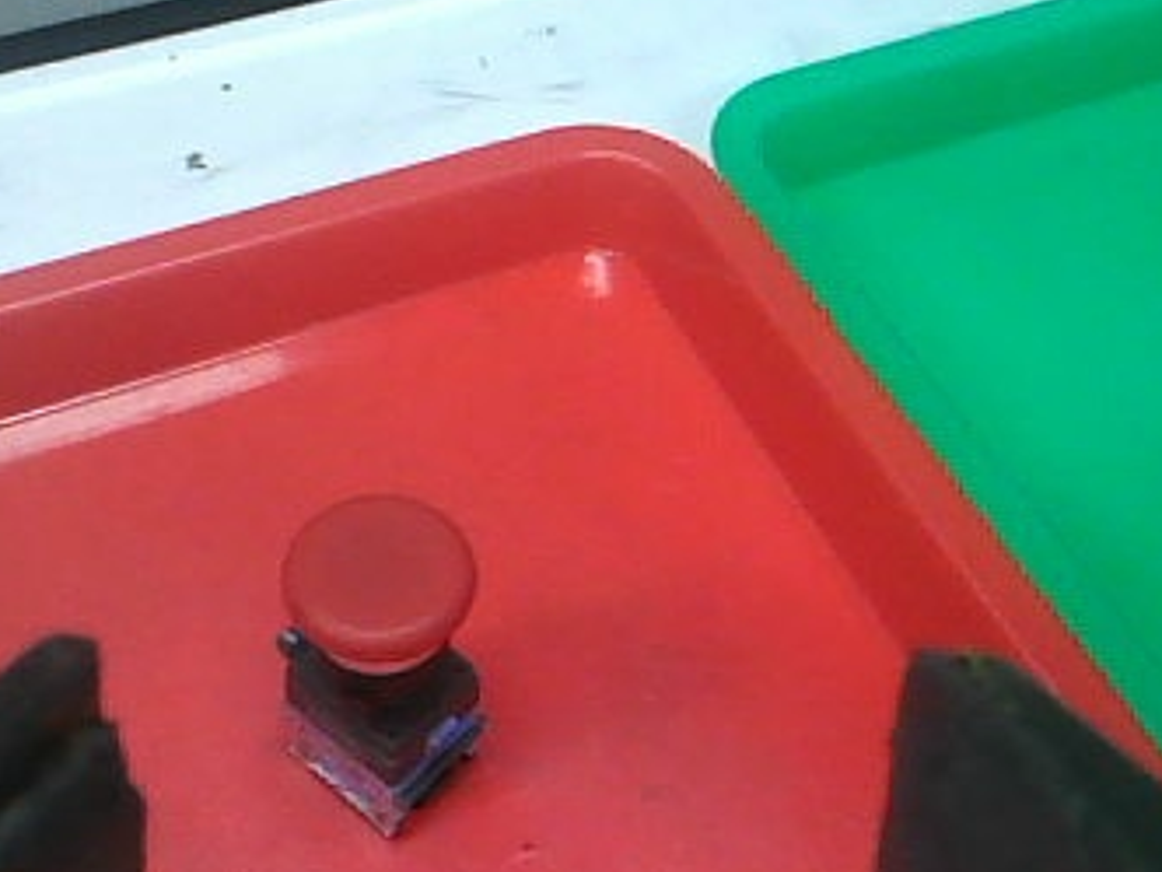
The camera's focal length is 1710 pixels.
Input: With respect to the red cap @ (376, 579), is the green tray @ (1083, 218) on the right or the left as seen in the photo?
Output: right
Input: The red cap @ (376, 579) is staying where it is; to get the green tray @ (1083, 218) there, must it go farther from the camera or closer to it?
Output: closer
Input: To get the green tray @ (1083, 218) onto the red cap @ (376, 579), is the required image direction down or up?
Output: down
